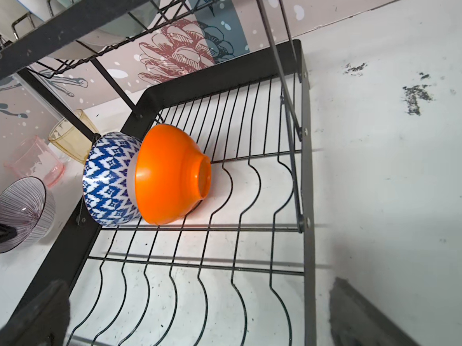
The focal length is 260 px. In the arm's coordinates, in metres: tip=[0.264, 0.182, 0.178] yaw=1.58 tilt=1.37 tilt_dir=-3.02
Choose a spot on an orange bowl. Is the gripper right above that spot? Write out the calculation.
Orange bowl: at (173, 167)
Where the gripper would land: below the image
Offset right in the image ≈ -0.063 m
Offset up in the image ≈ 0.151 m
Image right, in the arm's axes = (cos(yaw), sin(yaw)) = (cos(1.58), sin(1.58)) = (-0.009, 1.000)
Image up, in the arm's axes = (-sin(yaw), cos(yaw)) = (-1.000, -0.009)
Move = offset right * image right + offset up * image up = -0.063 * (-0.009, 1.000) + 0.151 * (-1.000, -0.009) = (-0.150, -0.064) m
Target = tip + move = (0.264, 0.182) + (-0.150, -0.064) = (0.114, 0.118) m
Distance to move = sqrt((-0.150)^2 + (-0.064)^2) = 0.163 m
Lined up (within 0.02 m)? 0.163 >= 0.02, so no
